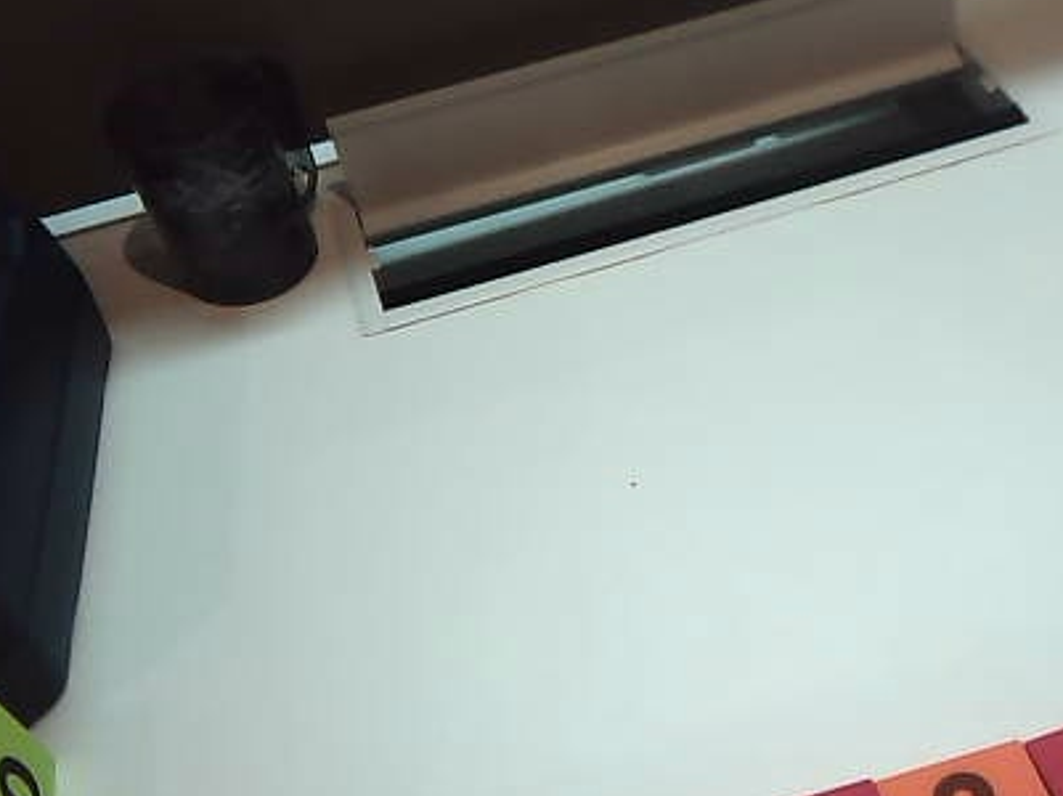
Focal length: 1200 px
Q: To drag the black mug toward the centre of the photo, which way should it be pulled, right or left?
A: right
B: left
A: A
Q: Suppose the picture is shown in a mirror. Does the black mug then appear on the right?
A: no
B: yes
A: B
